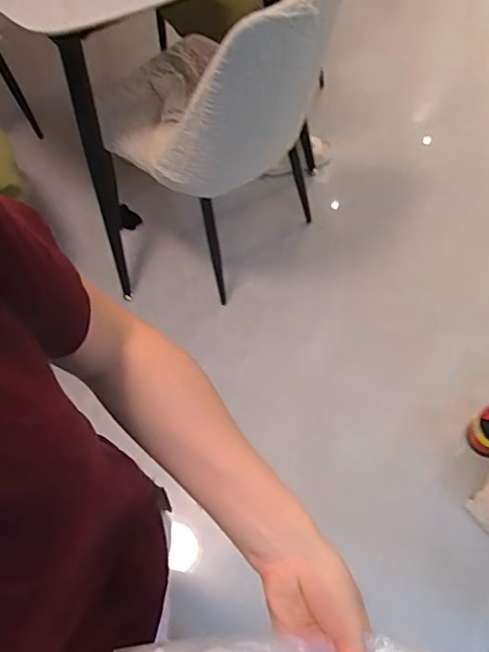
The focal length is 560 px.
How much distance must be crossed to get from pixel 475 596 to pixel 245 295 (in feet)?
3.460

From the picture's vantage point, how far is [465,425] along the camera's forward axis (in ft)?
4.981

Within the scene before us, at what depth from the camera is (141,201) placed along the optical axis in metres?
2.027

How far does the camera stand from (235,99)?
1.126 m

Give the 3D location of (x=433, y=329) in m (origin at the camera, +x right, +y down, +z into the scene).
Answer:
(0.597, 0.012, 1.758)

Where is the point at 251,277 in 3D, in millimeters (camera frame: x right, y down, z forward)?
(25, -157, 1848)

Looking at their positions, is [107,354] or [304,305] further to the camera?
[304,305]

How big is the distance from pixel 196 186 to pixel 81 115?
318 millimetres

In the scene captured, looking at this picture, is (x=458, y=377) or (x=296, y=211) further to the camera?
(x=296, y=211)

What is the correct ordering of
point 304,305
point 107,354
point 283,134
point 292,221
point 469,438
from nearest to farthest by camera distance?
point 107,354
point 283,134
point 469,438
point 304,305
point 292,221

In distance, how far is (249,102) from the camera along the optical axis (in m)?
1.132

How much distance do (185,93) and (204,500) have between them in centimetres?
133.9

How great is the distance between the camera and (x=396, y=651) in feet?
1.292

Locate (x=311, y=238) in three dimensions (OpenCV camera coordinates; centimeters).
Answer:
(21.8, -28.4, 185.0)

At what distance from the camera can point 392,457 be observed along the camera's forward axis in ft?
5.093

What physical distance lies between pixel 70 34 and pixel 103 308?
0.966 m

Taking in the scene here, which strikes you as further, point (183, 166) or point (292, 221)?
point (292, 221)

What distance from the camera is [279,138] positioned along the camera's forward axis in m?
1.263

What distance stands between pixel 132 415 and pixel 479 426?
49.26 inches

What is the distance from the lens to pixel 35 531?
27.6 cm

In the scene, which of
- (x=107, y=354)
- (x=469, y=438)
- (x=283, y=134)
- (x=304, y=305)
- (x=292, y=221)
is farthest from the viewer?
(x=292, y=221)

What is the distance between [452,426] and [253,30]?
1.108 m

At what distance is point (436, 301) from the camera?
1848mm
